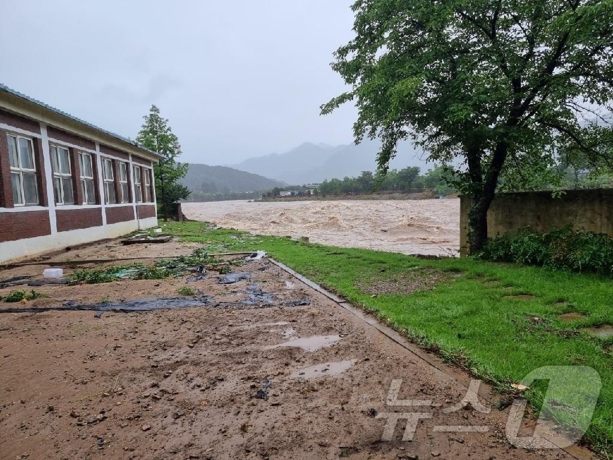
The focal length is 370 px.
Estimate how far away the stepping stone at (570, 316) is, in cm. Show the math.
Edges: (559, 318), (583, 315)
Real size ≈ 27.7 cm
Size in pixels = √((583 − 559)² + (318 − 315)²) = 24 px
Depth = focal length × real size / size in pixels = 370 × 27.7 / 24 = 427.0 cm
